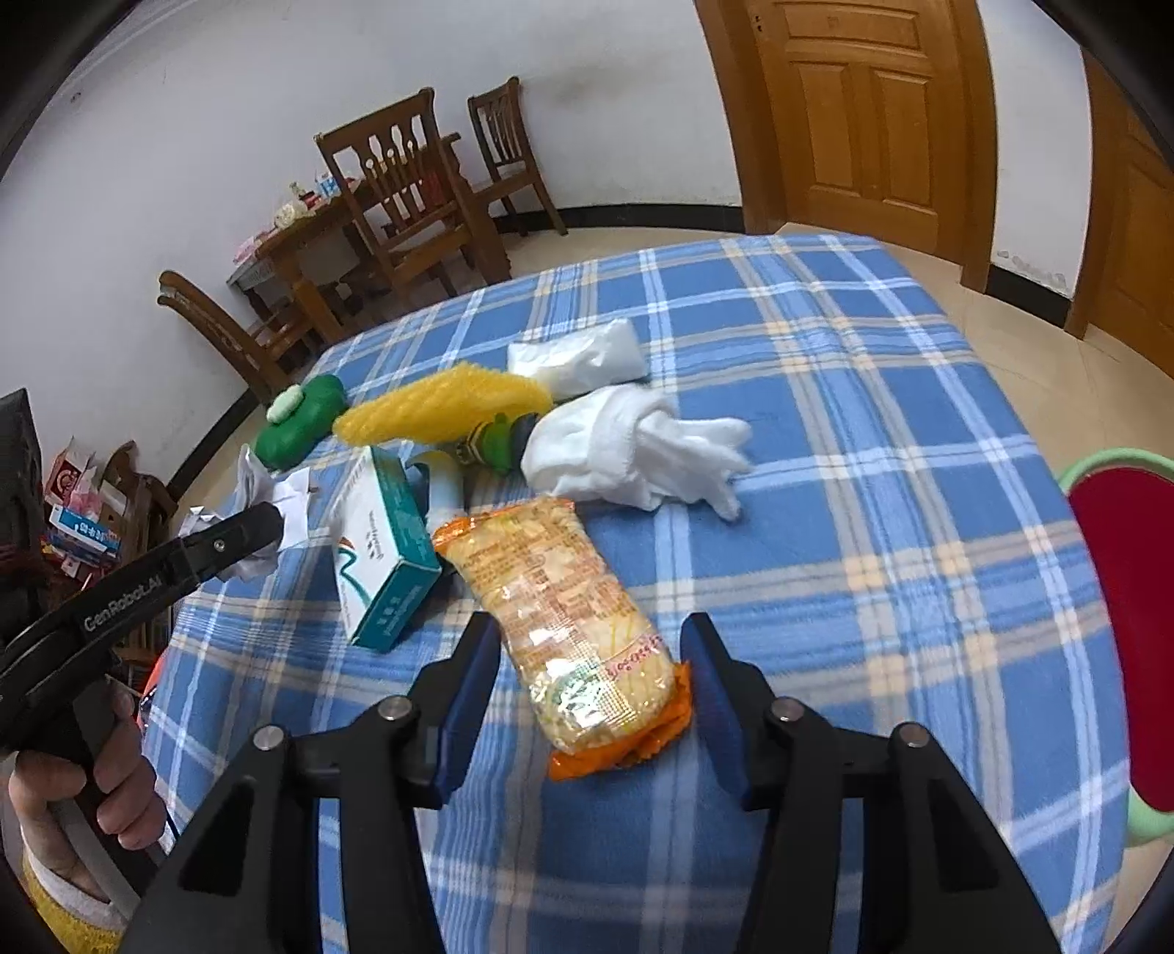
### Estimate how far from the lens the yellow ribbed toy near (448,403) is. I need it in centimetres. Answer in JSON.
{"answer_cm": 17.6}

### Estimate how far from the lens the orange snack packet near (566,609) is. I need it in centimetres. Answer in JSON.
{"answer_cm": 11.7}

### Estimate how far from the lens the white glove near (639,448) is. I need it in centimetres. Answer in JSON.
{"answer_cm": 15.3}

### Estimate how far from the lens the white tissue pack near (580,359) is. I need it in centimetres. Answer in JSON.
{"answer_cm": 21.1}

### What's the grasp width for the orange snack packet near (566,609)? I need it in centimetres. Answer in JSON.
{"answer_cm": 3.5}

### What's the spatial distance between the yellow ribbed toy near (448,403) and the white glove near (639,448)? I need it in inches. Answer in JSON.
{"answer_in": 3.2}

